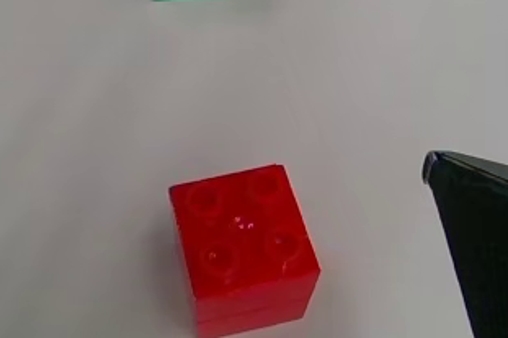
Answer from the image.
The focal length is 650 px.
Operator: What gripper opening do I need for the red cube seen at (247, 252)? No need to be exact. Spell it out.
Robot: three centimetres
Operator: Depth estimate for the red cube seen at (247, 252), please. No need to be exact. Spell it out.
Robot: fifteen centimetres
